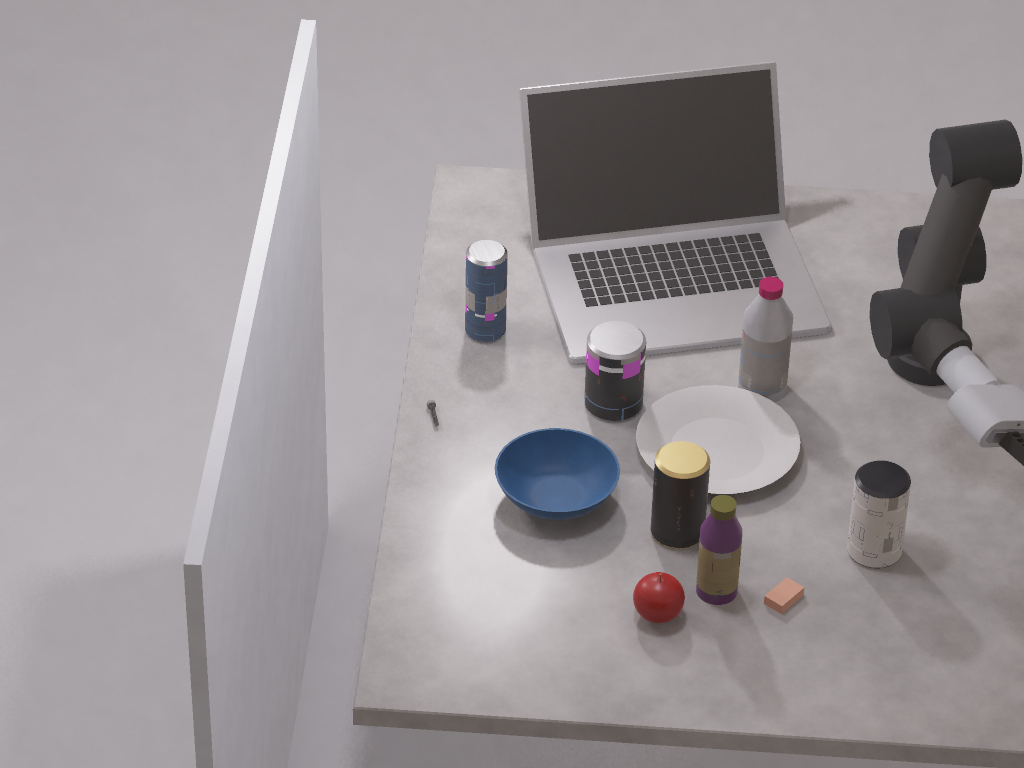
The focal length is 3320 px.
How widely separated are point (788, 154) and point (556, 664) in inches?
83.71

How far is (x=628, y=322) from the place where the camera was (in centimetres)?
431.0

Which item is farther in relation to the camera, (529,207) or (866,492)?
(529,207)

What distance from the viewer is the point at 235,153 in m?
5.776

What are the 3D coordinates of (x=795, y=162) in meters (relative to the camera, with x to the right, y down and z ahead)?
(0.494, -0.386, 5.786)

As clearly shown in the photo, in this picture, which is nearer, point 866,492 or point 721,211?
point 866,492

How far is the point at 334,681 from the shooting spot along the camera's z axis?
15.780ft

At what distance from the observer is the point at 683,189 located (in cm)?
444.6

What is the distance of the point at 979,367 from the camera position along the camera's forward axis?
389.8 centimetres

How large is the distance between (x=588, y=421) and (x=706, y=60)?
6.431 feet

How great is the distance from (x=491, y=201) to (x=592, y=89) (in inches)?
9.11

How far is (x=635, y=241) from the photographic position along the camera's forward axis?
4.440 meters

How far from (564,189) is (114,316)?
125.4cm

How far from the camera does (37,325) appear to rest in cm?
541.1

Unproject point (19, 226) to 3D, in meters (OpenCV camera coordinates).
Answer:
(-0.832, -0.266, 5.609)

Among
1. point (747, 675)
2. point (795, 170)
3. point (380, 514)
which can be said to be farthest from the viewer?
point (795, 170)

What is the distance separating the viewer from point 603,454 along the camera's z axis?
4.078m
